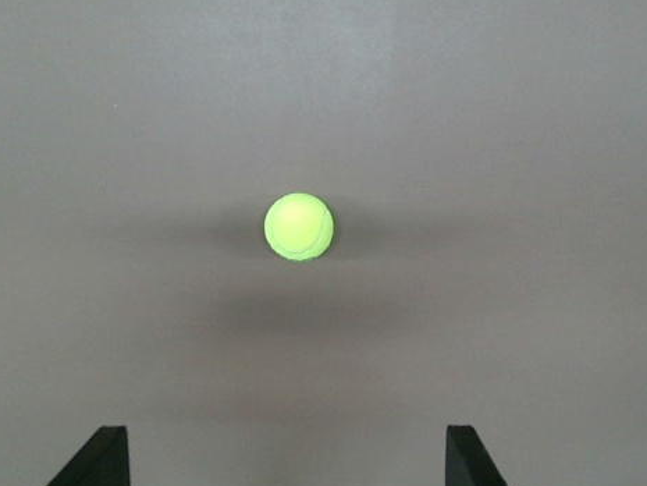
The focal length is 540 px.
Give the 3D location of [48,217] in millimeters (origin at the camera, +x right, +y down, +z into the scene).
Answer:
(-257, -24, 500)

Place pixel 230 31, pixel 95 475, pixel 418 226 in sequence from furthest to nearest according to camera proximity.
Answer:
pixel 418 226, pixel 230 31, pixel 95 475

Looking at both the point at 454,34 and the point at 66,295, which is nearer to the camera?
the point at 454,34

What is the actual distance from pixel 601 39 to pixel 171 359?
49.7 cm

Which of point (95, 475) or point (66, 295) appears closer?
point (95, 475)

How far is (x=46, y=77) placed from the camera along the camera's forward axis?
0.47 meters

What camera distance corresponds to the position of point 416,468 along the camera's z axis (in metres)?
0.57

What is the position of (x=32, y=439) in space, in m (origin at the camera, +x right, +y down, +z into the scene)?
(-0.302, 0.203, 0.558)

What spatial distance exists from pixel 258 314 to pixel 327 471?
0.19m

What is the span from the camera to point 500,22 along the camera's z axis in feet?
1.50

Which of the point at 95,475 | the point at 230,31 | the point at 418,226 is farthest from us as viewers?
the point at 418,226

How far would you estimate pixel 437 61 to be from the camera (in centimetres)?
46.7

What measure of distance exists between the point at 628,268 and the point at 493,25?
26.5 cm

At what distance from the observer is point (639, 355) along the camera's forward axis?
1.784ft

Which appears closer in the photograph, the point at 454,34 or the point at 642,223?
the point at 454,34

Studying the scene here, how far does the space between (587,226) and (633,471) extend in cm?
28.1

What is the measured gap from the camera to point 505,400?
1.820 feet

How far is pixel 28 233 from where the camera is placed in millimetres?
503

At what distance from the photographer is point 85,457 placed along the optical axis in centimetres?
13.1

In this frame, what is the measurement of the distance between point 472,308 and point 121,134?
1.205ft

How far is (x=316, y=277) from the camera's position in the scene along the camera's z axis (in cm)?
52.0

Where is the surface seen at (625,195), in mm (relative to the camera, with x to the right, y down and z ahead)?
(282, -44, 500)

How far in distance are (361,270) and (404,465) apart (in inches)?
8.72
